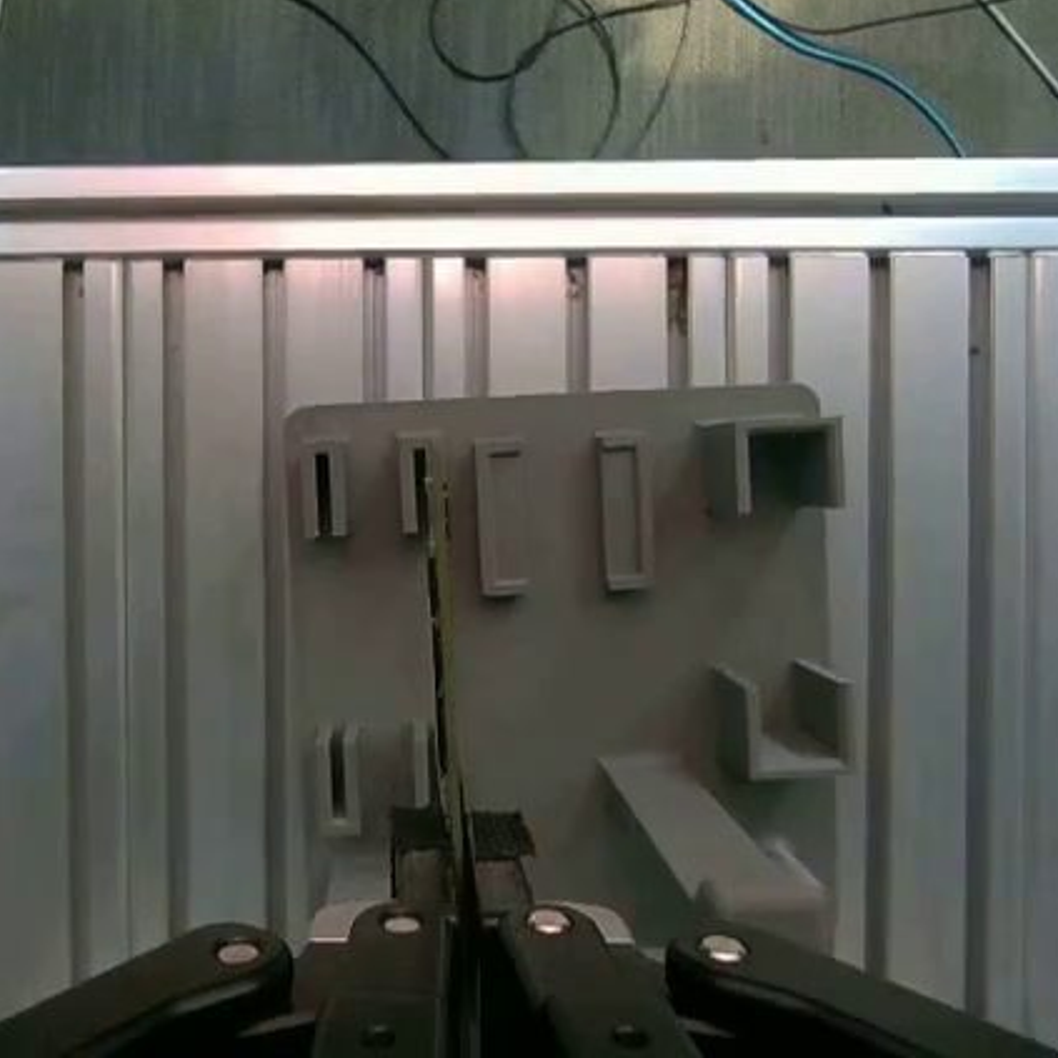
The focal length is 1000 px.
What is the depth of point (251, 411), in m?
0.391
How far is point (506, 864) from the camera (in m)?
0.136
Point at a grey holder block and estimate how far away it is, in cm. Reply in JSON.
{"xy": [776, 458], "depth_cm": 38.1}
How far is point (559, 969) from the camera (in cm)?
10.1
